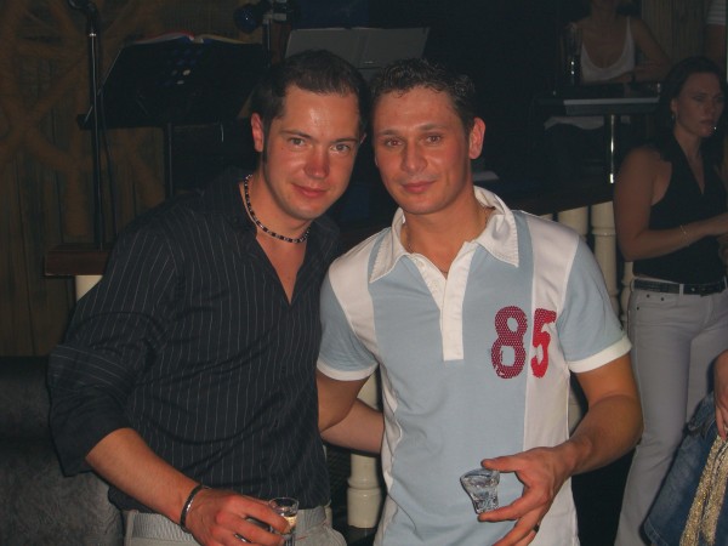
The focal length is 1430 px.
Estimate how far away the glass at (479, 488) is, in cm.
195.0
